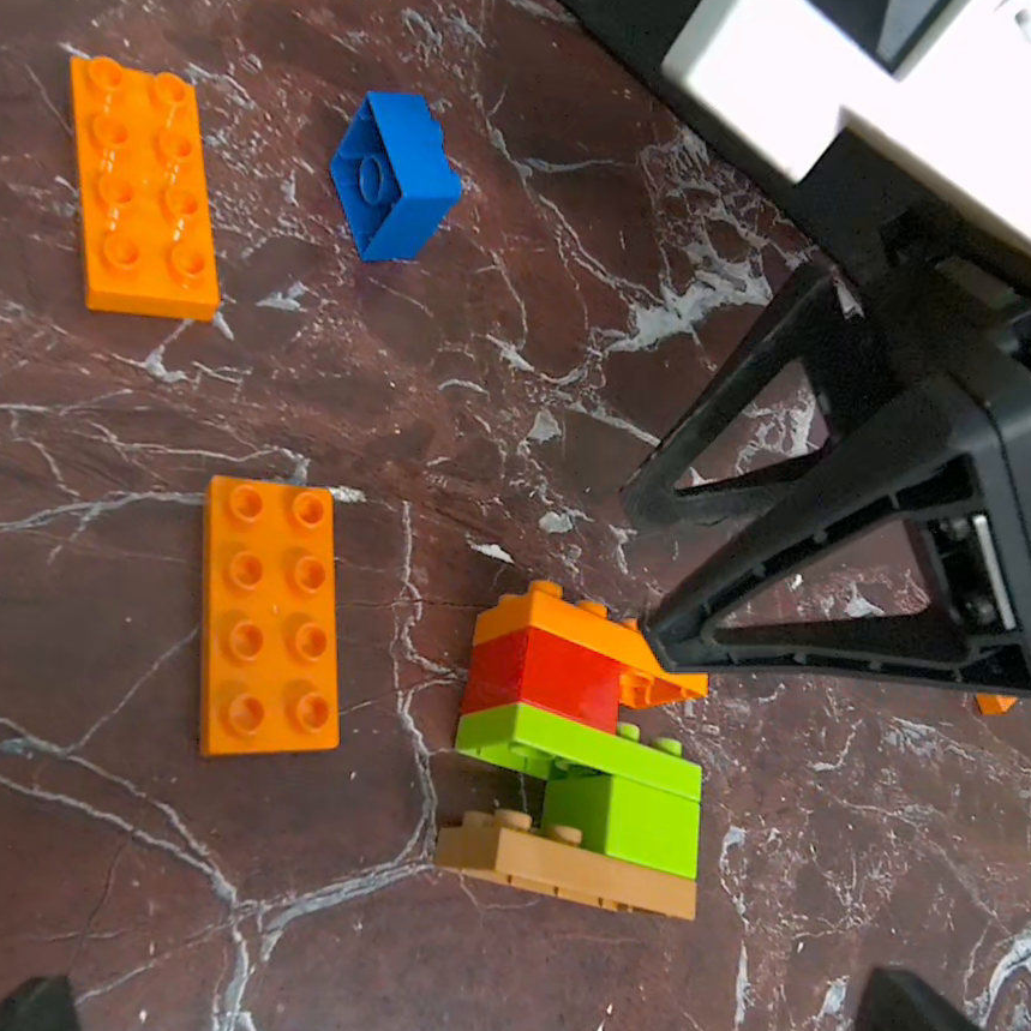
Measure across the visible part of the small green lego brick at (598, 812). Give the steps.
Physical span ≈ 4.6 cm
Edges: (544, 797), (699, 841)
Span in pixels = sqrt((699 - 544)^2 + (841 - 797)^2) = 161 px
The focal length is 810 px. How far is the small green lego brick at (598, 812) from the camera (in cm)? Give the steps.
Depth = focal length * physical span / span in pixels = 810 * 4.6 / 161 = 23.1 cm
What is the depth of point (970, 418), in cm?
15.6
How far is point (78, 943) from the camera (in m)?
0.169
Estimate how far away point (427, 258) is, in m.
0.278
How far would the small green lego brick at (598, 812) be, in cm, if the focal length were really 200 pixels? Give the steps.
Depth = focal length * physical span / span in pixels = 200 * 4.6 / 161 = 5.7 cm
